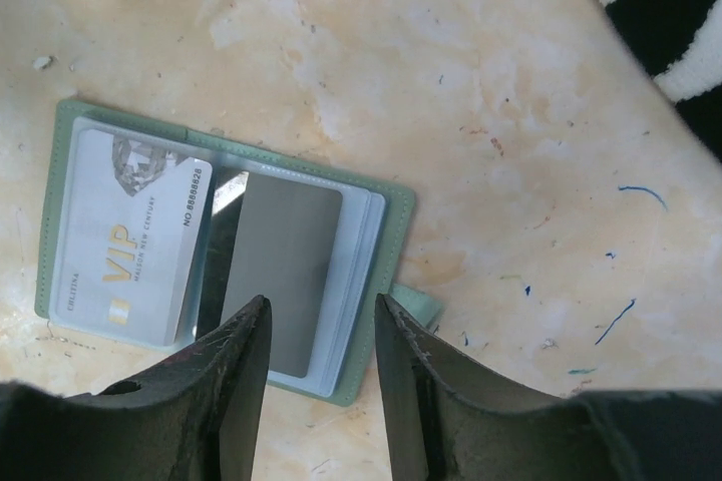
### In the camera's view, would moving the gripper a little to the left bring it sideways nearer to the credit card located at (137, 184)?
Yes

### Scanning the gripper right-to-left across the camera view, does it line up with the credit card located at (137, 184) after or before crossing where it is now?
After

